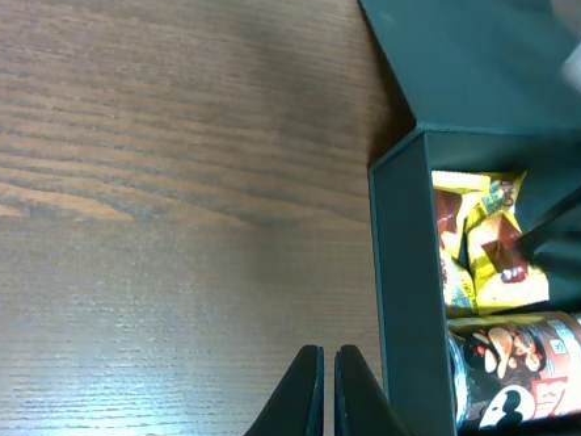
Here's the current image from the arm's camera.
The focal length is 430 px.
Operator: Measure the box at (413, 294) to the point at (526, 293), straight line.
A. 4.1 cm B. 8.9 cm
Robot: B.
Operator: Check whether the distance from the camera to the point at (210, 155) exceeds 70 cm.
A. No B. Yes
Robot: A.
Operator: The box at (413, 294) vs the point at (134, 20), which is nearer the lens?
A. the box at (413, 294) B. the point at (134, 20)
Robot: A.
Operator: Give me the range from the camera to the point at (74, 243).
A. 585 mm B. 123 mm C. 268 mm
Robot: C.
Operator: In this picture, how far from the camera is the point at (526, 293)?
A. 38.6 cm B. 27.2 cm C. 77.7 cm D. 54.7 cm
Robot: B.
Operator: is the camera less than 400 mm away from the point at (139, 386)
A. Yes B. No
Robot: A.
